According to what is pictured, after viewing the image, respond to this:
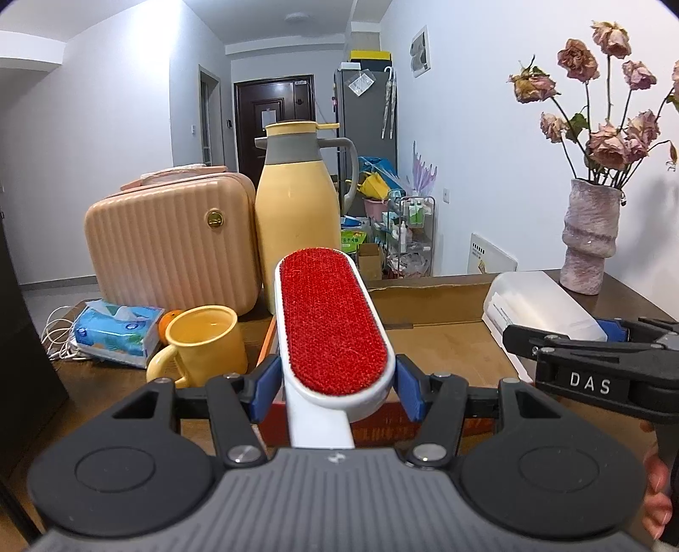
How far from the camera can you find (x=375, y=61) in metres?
2.52

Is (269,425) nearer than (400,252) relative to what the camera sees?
Yes

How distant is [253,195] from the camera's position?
490 millimetres

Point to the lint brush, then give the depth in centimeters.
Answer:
(331, 314), 15.8 centimeters

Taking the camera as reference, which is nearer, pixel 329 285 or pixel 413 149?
pixel 329 285

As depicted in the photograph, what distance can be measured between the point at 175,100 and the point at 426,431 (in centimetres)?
301.6

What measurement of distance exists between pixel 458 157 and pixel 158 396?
1836 mm

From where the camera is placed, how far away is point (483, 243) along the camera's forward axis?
1.41 metres

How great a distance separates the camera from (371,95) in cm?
259.0

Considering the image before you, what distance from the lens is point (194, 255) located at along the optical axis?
0.45 meters

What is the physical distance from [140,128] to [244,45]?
2.39m

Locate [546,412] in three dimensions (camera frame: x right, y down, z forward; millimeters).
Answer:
(60, 37, 72)

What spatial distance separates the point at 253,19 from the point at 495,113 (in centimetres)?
326.0

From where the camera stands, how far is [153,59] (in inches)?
72.62

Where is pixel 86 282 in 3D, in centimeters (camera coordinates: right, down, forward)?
(-265.7, -1.1, 257.2)

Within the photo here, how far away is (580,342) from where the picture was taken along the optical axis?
0.12m

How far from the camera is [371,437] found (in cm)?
27.4

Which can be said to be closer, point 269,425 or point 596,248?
point 269,425
